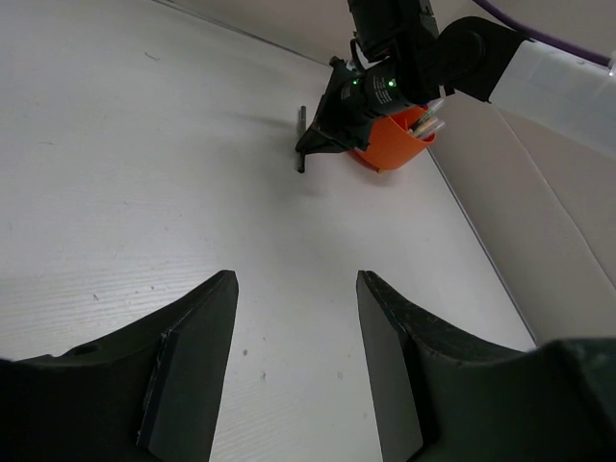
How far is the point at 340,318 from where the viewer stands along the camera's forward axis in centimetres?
42.0

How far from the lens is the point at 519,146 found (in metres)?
0.746

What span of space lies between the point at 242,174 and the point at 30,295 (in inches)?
9.60

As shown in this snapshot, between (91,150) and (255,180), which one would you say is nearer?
(91,150)

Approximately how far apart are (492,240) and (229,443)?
689 mm

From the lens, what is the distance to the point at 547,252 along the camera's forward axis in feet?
2.341

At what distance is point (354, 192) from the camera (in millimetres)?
565

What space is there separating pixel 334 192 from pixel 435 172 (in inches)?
13.53

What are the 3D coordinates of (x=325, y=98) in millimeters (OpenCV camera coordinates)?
(17, -159, 433)

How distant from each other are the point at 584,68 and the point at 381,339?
12.36 inches

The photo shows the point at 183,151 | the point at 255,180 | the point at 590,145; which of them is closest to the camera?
the point at 590,145

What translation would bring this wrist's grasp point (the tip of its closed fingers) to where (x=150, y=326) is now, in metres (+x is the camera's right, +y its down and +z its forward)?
(-0.032, 0.005, -0.060)

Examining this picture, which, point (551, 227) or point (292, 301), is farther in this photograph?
point (551, 227)

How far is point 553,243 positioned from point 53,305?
78.0 cm

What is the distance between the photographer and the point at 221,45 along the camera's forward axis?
1.817ft

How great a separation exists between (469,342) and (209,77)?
51.0 cm

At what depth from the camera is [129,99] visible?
1.307 feet

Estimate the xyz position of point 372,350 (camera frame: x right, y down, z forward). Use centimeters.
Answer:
(1.9, 3.5, 11.5)

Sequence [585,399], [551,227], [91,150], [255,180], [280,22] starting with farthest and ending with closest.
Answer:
[551,227], [280,22], [255,180], [91,150], [585,399]

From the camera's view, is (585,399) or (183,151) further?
(183,151)

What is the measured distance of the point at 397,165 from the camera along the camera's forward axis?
2.024ft

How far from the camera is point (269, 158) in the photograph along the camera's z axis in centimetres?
48.7

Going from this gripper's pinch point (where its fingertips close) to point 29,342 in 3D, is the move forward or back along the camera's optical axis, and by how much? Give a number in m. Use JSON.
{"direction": "forward", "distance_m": 0.096}

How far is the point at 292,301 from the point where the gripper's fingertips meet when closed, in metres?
0.248

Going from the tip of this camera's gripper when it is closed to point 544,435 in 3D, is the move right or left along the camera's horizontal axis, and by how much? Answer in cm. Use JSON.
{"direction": "right", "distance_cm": 2.9}

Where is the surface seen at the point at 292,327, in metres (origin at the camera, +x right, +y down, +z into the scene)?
(-0.018, 0.091, 0.375)

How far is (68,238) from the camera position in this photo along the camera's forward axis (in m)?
0.293
